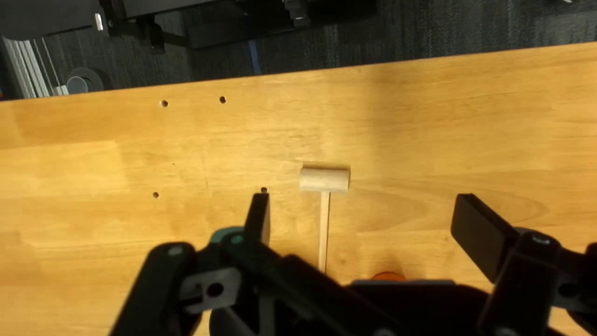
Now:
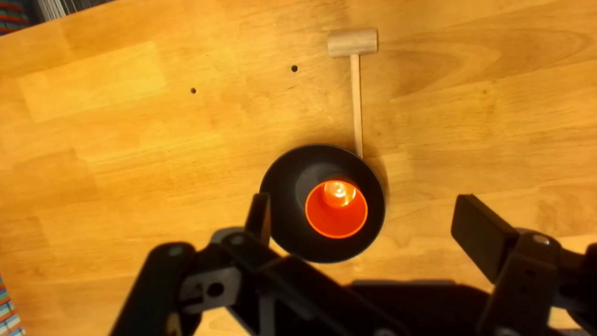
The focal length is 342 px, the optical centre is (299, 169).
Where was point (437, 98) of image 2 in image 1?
[402, 238]
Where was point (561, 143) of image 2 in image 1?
hidden
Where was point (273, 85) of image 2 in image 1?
[241, 202]
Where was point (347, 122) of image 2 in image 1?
[312, 247]
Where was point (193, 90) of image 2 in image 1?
[155, 195]
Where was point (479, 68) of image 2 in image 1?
[444, 218]
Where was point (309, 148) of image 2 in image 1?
hidden
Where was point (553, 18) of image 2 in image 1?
[516, 185]
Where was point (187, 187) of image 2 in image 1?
hidden
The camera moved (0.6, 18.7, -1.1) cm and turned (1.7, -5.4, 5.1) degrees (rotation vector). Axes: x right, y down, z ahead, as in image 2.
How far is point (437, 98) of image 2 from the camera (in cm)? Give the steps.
In image 1: (402, 238)
Lens distortion: small
With the camera's turn undone = (402, 238) rotated by (-1.7, 5.4, -5.1) degrees = (446, 240)
Shift in y = 240 - 98 = 142 px
Pixels from centre = 240 - 169 = 71 px
Depth = (focal length · move down - pixels from centre · move ahead) / shift = (342 · 18.7 - 71 · (-1.1)) / 142 = (6395.4 - (-78.1)) / 142 = 6473.5 / 142 = 45.6 cm
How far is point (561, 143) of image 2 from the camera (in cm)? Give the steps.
In image 1: hidden, so can't triangulate
Estimated depth ≈ 44.0 cm
